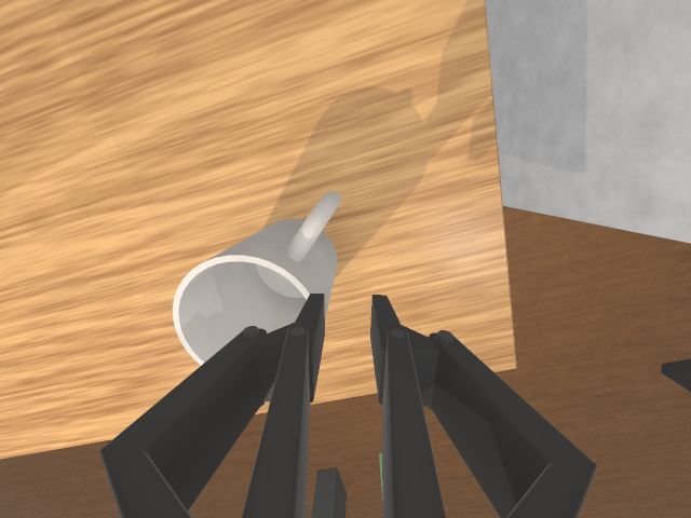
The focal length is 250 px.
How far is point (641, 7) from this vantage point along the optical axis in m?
0.367

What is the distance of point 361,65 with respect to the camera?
174mm

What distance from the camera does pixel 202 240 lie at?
21.8 centimetres

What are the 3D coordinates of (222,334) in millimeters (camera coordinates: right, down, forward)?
(-73, 45, 152)

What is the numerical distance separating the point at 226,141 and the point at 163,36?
0.075 metres

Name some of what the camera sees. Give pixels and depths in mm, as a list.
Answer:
- mug [254, 286]: 206 mm

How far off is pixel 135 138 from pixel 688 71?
65.0cm

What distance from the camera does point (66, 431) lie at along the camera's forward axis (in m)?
0.298

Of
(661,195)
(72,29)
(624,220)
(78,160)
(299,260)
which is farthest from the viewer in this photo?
(624,220)

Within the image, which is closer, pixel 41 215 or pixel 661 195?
pixel 41 215

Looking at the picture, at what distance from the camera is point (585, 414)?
1416 millimetres

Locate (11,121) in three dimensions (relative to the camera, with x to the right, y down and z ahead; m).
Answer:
(-0.257, -0.106, 0.195)

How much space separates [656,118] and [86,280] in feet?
2.488

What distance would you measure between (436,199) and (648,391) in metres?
2.061

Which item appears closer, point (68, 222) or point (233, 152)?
point (233, 152)

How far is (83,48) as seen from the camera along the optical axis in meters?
0.178

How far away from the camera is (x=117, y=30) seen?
0.571 feet

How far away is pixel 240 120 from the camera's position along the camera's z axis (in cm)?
18.8
